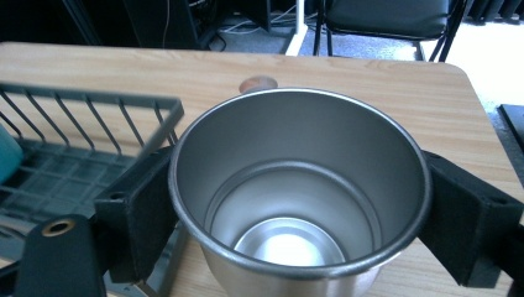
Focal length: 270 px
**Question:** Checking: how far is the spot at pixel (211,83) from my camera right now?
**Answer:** About 0.360 metres from the camera.

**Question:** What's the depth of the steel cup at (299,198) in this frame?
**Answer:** Approximately 0.132 metres.

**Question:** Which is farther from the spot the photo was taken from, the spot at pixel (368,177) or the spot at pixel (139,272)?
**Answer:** It's the spot at pixel (368,177).

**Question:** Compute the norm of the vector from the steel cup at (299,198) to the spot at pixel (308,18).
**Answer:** 2.057 metres

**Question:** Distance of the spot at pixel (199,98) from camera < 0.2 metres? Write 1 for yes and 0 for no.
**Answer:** 0

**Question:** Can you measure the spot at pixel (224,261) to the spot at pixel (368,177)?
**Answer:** Around 0.068 metres, point to point.

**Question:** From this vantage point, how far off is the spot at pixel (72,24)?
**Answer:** Close to 1.283 metres.

